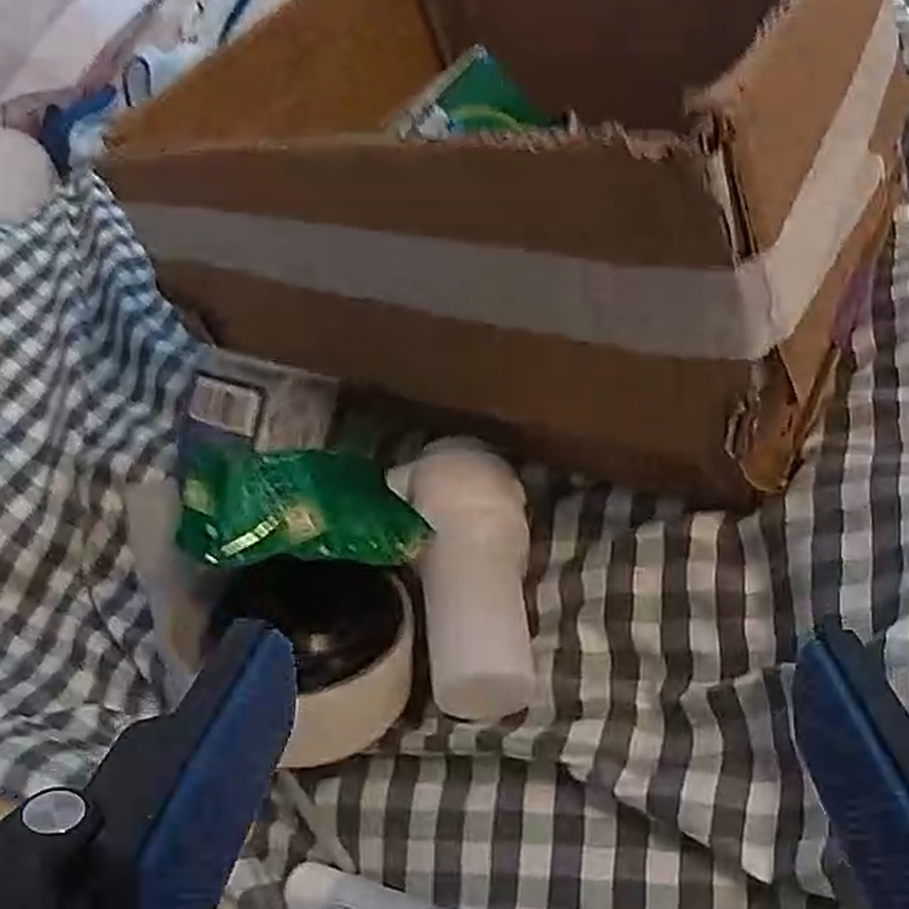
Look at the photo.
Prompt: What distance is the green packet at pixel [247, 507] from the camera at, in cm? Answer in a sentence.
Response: From the viewpoint of this photo, the green packet at pixel [247, 507] is 27.8 centimetres away.

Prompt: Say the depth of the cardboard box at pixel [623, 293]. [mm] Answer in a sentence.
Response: The camera sees the cardboard box at pixel [623, 293] at a depth of 238 millimetres.

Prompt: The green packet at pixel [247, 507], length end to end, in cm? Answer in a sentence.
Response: The estimate for the length of the green packet at pixel [247, 507] is 8.0 centimetres.

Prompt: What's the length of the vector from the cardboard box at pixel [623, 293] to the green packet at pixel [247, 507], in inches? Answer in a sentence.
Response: Between the cardboard box at pixel [623, 293] and the green packet at pixel [247, 507], the distance is 5.5 inches.

